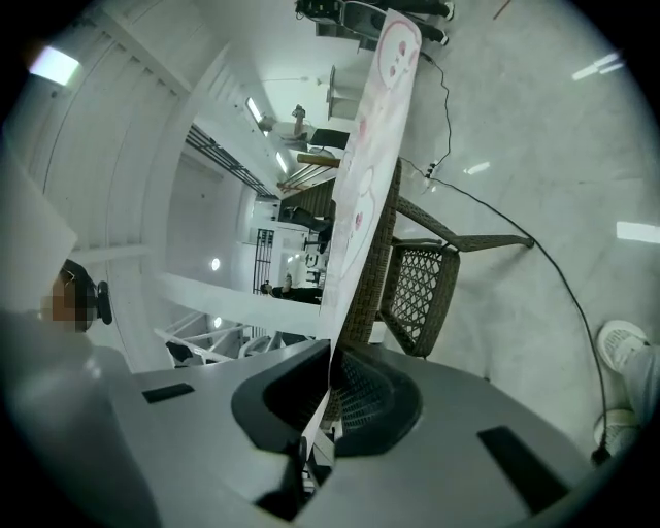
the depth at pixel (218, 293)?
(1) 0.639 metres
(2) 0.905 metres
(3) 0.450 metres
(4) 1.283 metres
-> 4
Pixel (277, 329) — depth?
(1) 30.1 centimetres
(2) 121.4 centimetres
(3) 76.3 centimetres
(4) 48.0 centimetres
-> 2
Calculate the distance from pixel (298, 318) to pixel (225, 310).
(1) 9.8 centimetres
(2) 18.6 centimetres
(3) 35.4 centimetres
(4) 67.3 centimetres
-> 4
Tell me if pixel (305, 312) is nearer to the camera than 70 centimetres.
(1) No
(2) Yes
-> 1
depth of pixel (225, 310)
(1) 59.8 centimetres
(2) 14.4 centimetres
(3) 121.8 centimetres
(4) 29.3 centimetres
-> 3
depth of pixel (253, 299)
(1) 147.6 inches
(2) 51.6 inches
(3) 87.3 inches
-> 2
